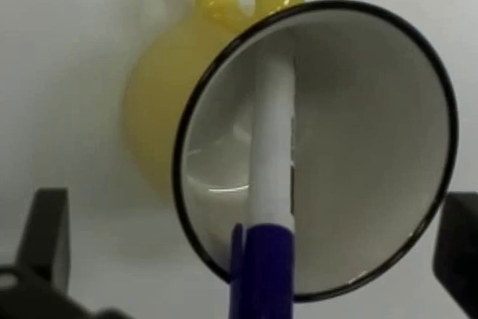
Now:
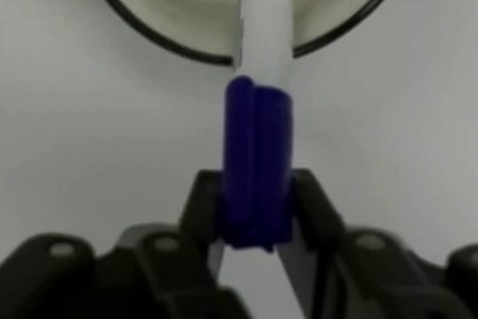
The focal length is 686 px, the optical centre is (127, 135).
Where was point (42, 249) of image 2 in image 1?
on the gripper
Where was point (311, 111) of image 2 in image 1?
hidden
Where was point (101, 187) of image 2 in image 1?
out of view
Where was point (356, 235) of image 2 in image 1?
on the gripper
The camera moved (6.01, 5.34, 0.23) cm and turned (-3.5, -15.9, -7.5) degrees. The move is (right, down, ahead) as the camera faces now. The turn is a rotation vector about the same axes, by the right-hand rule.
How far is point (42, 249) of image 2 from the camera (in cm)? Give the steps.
Same point in image 1: it moves with the camera, so can't triangulate
Estimated depth ≈ 12.3 cm
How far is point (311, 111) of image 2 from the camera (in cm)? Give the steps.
Same point in image 1: hidden, so can't triangulate
Estimated depth ≈ 28.7 cm
